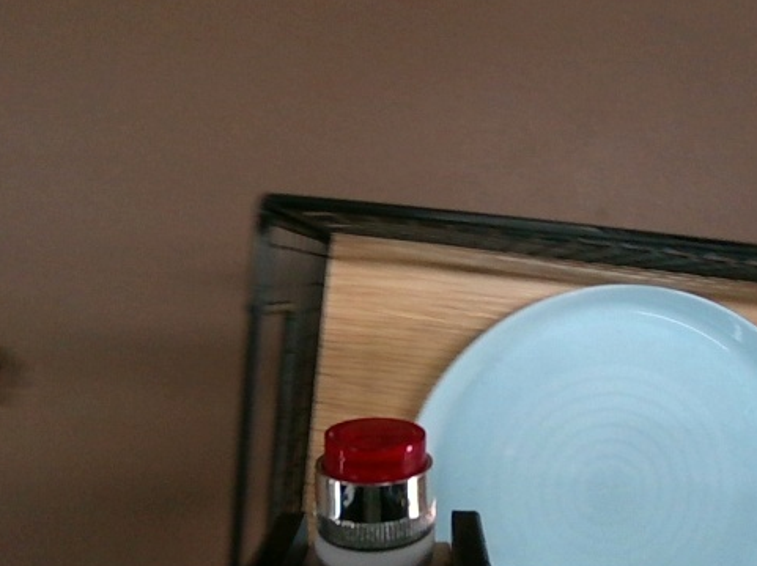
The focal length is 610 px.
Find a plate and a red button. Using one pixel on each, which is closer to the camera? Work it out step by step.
Plate: at (638, 444), depth: about 27.2 cm
Red button: at (372, 450), depth: about 13.4 cm
Compare the depths: 13.4 < 27.2
Answer: red button
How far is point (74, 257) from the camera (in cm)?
42.6
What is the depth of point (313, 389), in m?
0.28
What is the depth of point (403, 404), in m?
0.27
